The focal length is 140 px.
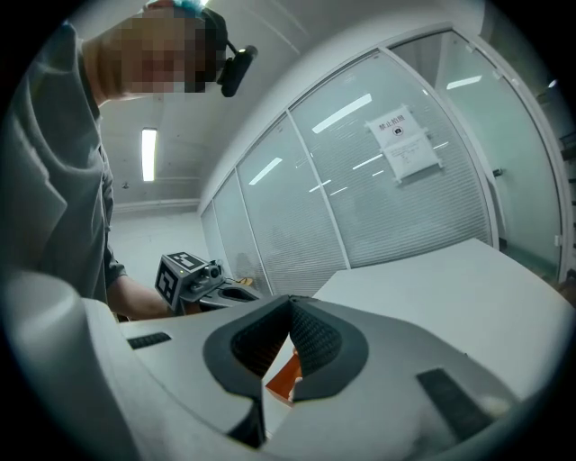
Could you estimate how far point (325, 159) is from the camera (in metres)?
1.019

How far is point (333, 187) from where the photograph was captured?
3.342 feet

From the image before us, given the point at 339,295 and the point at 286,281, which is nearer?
the point at 339,295

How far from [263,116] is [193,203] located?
2836 millimetres

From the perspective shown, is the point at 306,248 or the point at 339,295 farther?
the point at 306,248

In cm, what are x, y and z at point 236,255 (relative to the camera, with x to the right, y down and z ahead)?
(-88.1, 46.1, 217.2)

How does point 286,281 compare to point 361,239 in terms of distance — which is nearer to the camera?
point 361,239

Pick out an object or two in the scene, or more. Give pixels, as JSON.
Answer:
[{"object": "orange box", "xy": [287, 378]}]

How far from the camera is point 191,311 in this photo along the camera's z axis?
15.9cm

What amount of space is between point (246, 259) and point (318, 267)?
1.210 meters

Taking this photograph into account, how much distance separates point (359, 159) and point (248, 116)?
1.637 metres

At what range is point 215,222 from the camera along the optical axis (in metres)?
2.568

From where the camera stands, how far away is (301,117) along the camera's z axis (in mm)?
1074

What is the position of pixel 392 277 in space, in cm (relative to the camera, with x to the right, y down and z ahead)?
(55.7, 26.7, 59.5)

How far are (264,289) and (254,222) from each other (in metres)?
0.955

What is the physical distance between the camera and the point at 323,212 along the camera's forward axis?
3.599ft

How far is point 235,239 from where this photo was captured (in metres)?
2.108

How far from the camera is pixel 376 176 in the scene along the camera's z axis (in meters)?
0.806
